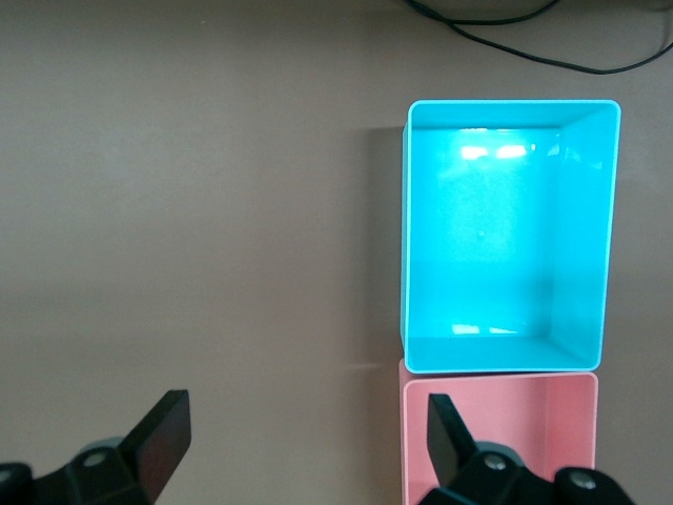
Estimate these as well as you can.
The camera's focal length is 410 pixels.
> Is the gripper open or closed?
Open
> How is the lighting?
Dim, with bright reflections
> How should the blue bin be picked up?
Grip one of its side walls at the rim and lift it gently.
> How far does the camera sit from the point at (85,53)? (Unit: cm) A rough figure will do. Answer in JSON.
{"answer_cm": 54}
> What's the distance from my viewpoint to the blue bin at (505,357)? (Unit: cm) A rough figure will do. Answer in JSON.
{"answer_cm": 52}
